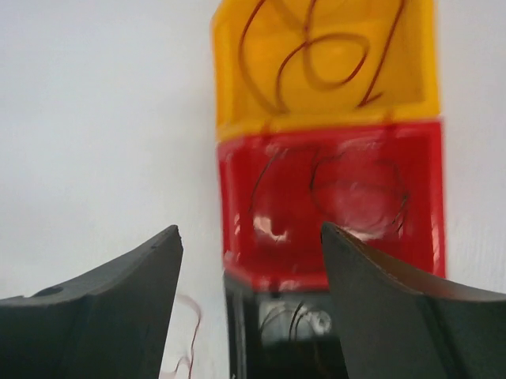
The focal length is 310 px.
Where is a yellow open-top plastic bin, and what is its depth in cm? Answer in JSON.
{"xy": [301, 63], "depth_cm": 30.4}
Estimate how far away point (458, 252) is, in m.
0.28
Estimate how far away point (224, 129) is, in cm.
27.4
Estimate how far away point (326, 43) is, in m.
0.30
